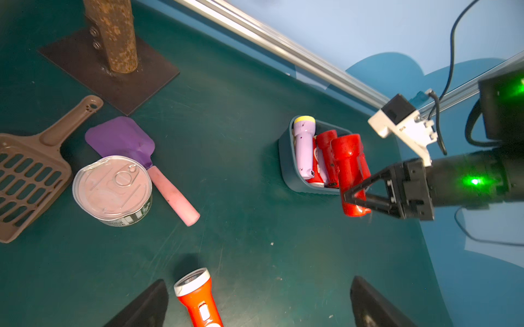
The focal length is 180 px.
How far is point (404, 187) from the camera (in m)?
0.212
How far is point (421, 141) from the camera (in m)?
0.227
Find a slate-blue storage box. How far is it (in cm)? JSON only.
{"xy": [286, 167], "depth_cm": 37.7}
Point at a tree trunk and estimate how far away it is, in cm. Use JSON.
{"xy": [113, 33], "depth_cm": 25.8}
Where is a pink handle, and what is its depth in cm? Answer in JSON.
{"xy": [170, 195], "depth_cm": 27.7}
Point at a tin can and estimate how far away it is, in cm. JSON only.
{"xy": [113, 189], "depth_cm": 21.9}
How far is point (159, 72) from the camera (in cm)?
34.9
